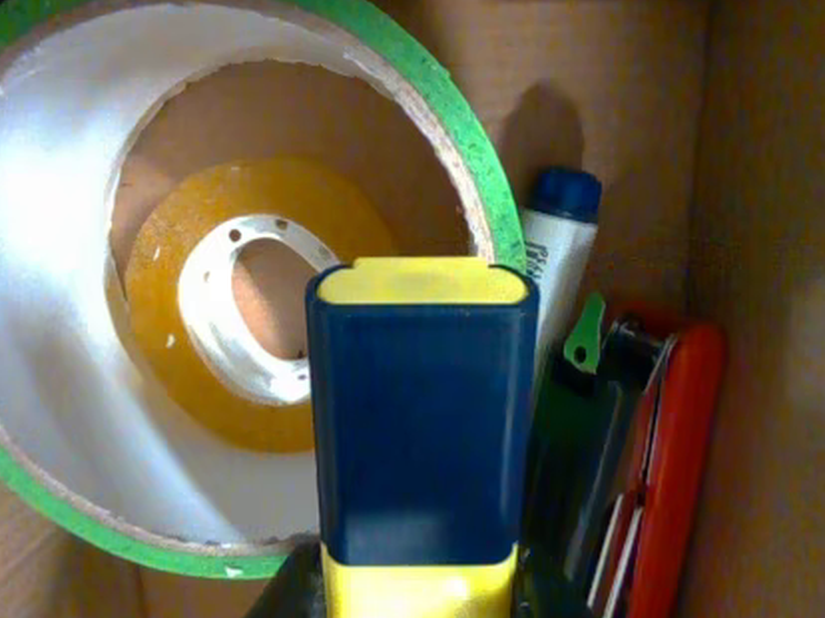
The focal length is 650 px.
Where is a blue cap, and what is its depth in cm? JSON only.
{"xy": [566, 188], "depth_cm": 11.9}
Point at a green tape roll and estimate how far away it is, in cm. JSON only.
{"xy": [353, 18], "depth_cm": 8.1}
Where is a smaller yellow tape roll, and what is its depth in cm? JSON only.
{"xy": [287, 188], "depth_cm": 12.3}
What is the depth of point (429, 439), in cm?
6.8
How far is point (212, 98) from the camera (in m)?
0.122
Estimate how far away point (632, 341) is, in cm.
11.9
